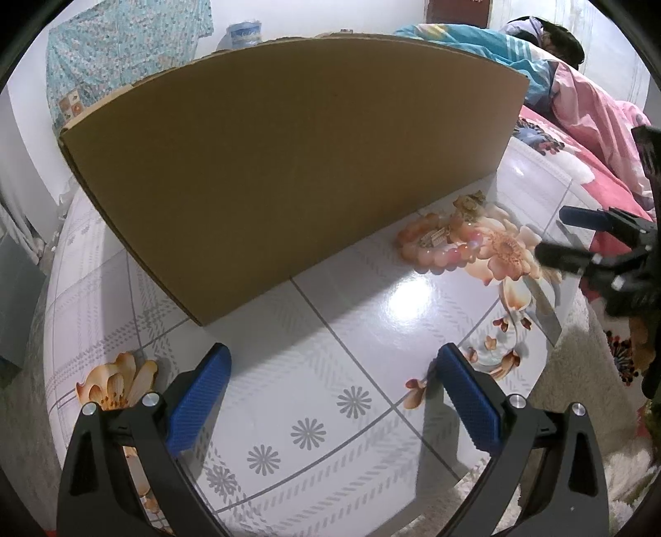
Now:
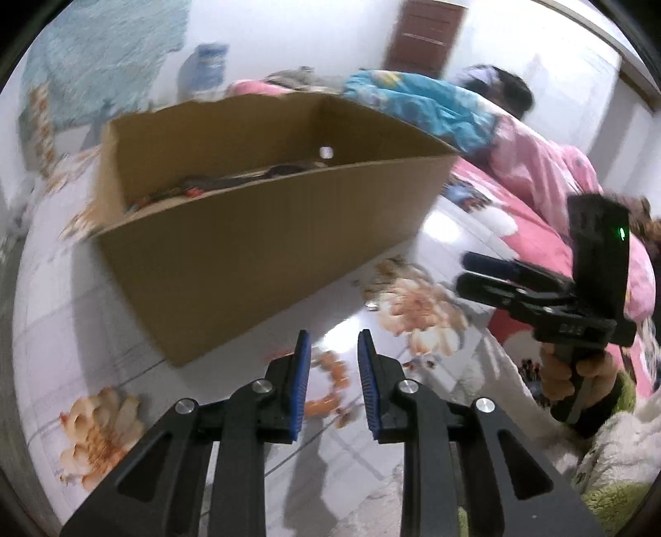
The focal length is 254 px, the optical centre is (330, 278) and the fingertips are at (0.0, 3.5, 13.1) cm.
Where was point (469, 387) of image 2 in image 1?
[562, 359]
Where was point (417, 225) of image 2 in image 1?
[495, 163]
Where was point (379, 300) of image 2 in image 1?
[462, 240]
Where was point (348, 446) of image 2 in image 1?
[418, 434]
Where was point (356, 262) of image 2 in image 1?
[431, 197]
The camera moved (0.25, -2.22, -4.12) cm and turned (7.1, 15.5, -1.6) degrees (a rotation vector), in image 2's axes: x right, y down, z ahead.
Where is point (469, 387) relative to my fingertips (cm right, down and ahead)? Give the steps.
Same point in image 1: (562, 359)
Lens distortion: too large to triangulate
Depth by eye ≈ 20.5 cm
Right of the camera ≈ 13.5 cm
Down from the camera ≈ 10.6 cm
From the fingertips = (right, down, depth) - fingertips = (13.5, 10.6, 20.5) - (0.0, 3.5, 13.1) = (13.5, 7.1, 7.4) cm
Between the fingers? no
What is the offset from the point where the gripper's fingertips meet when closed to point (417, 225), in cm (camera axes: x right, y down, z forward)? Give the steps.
Same point in image 1: (495, 163)
Lens distortion: too large to triangulate
Depth by eye ≈ 27.7 cm
Right of the camera ≈ 10.1 cm
Down from the camera ≈ -6.1 cm
From the fingertips = (right, down, depth) - fingertips = (10.1, -6.1, 27.7) - (0.0, 3.5, 13.1) = (10.1, -9.6, 14.6) cm
Between the fingers? no
